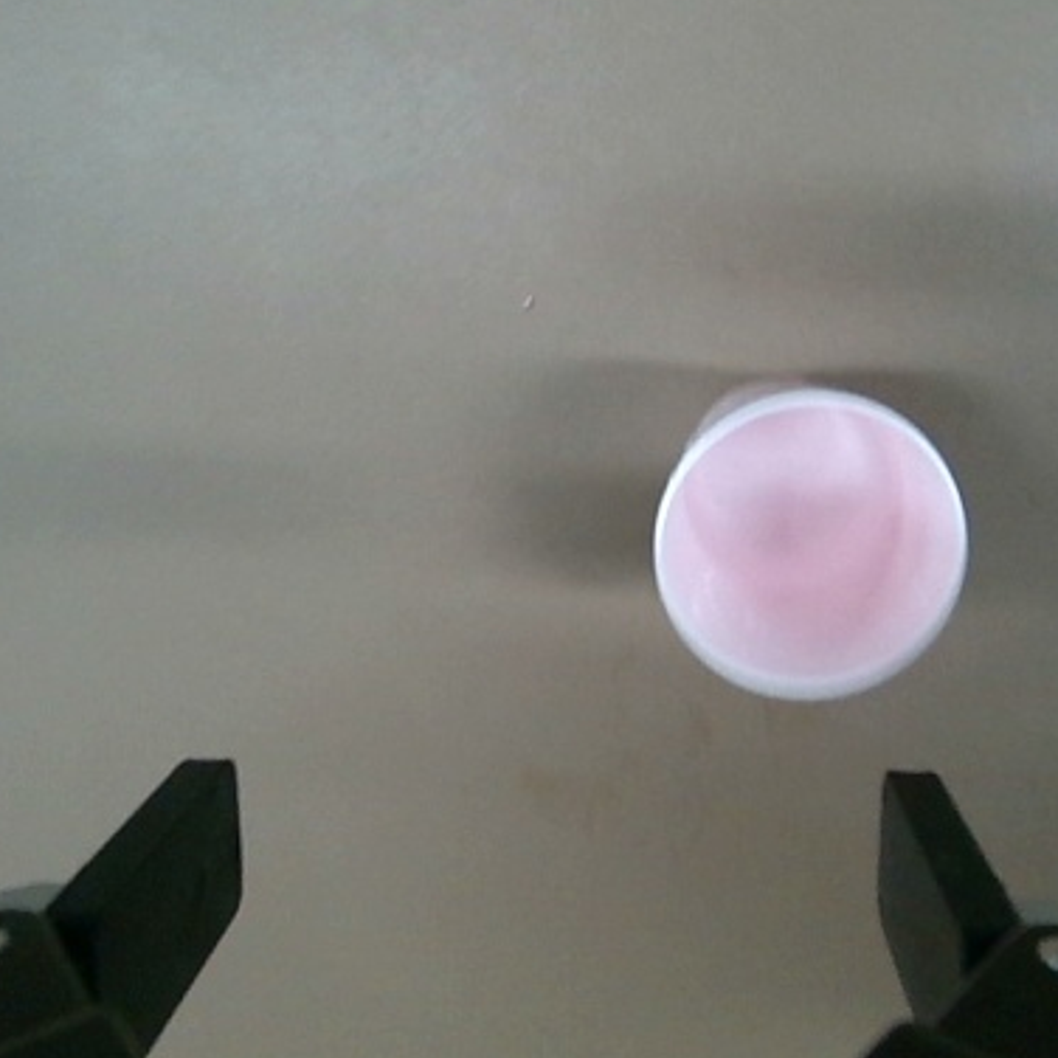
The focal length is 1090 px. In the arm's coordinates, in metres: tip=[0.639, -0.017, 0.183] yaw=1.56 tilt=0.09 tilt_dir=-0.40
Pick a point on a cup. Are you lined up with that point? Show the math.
Cup: at (806, 541)
Going straight down, the gripper lands at: (618, 509)
Error right in the image ≈ 0.060 m
Error up in the image ≈ -0.010 m
Image right, in the arm's axes = (cos(yaw), sin(yaw)) = (cos(1.56), sin(1.56)) = (0.011, 1.000)
Image up, in the arm's axes = (-sin(yaw), cos(yaw)) = (-1.000, 0.011)
Move = error right × image right + error up × image up = 0.060 × (0.011, 1.000) + (-0.010) × (-1.000, 0.011) = (0.011, 0.060) m
Target = tip + move = (0.639, -0.017) + (0.011, 0.060) = (0.650, 0.043) m
Distance to move = √(0.011² + 0.060²) = 0.061 m
Lined up (within 0.02 m)? 0.061 ≥ 0.02, so no
